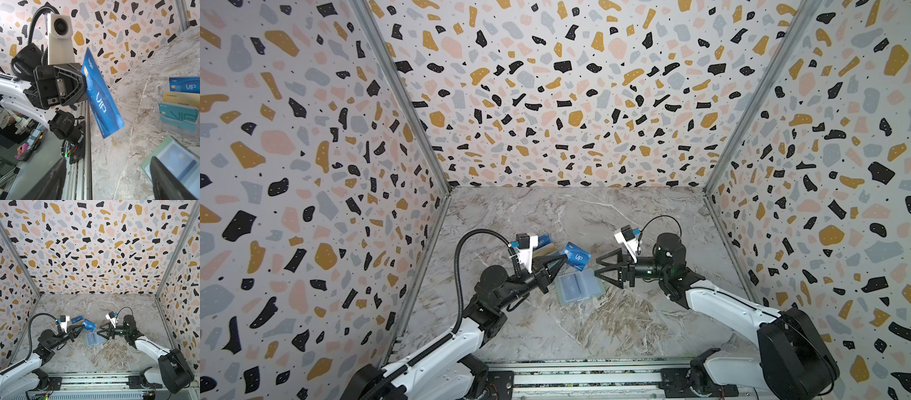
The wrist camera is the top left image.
Q1. how far ahead of the gripper tips is the dark blue card at pixel 180,164 along its axis
(A) 8.6 cm (B) 17.0 cm (C) 33.6 cm
A1. (A)

Q2. Does aligning the hand with the dark blue card at pixel 180,164 involve moving right?
(A) Yes (B) No
A2. (A)

Q3. gripper cam: up or down to line up with the dark blue card at pixel 180,164?
(A) up (B) down
A3. (B)

